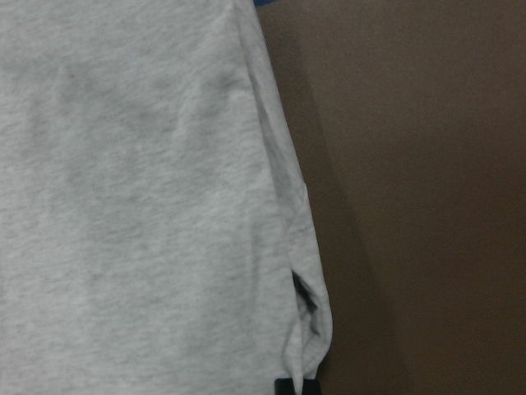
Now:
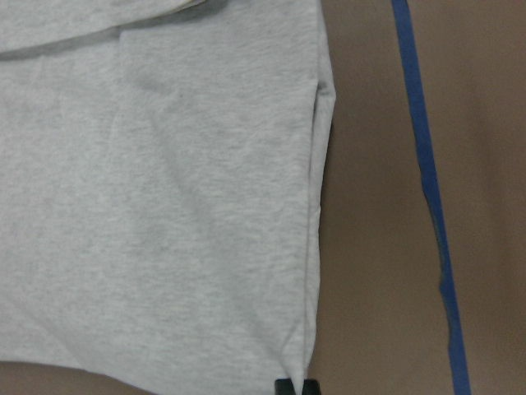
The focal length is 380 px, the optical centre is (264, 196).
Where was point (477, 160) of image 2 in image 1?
out of view
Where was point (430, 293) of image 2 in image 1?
out of view
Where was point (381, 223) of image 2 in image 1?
out of view
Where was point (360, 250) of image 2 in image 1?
out of view
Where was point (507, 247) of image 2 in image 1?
out of view
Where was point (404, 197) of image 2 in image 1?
out of view
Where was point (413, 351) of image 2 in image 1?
out of view
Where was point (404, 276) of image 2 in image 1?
out of view
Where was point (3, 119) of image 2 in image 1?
out of view
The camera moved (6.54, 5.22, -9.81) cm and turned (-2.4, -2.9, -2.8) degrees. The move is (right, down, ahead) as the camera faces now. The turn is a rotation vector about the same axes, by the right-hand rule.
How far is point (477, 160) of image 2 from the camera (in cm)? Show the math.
Match in image 1: out of view, so can't triangulate
Depth by eye ≈ 23.6 cm
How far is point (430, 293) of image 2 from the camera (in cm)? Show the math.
Match in image 1: out of view, so can't triangulate
Depth by eye ≈ 24.1 cm
